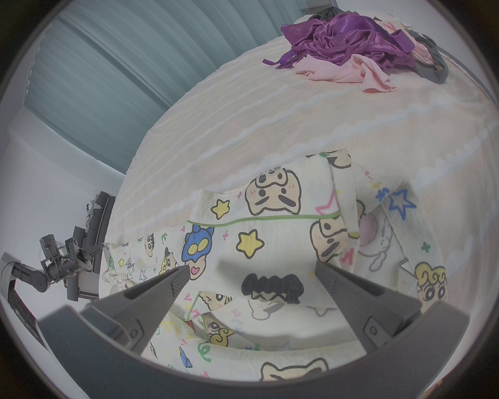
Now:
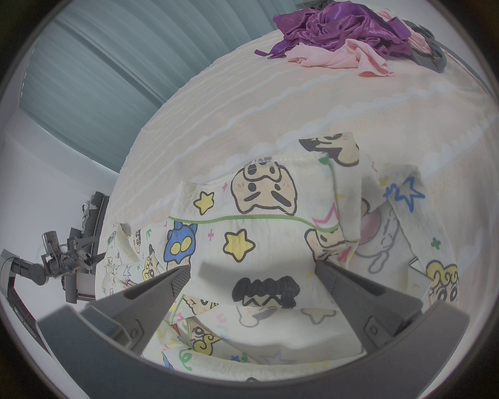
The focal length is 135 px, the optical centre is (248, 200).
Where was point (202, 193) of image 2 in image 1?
[218, 201]
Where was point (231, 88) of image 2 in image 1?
[240, 97]
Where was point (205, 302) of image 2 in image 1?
[220, 298]
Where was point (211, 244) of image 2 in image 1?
[225, 243]
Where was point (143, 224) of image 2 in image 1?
[156, 228]
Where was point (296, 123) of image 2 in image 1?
[304, 138]
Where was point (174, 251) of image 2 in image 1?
[191, 251]
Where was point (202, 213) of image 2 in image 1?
[218, 217]
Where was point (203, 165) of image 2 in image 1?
[217, 173]
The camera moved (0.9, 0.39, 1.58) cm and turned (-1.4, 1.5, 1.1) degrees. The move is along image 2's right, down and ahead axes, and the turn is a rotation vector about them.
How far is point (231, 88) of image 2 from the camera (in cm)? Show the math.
In image 1: (240, 97)
Lens distortion: too large to triangulate
Estimated depth ≈ 23.9 cm
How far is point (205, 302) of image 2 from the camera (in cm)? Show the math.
In image 1: (220, 298)
Lens distortion: too large to triangulate
Estimated depth ≈ 9.8 cm
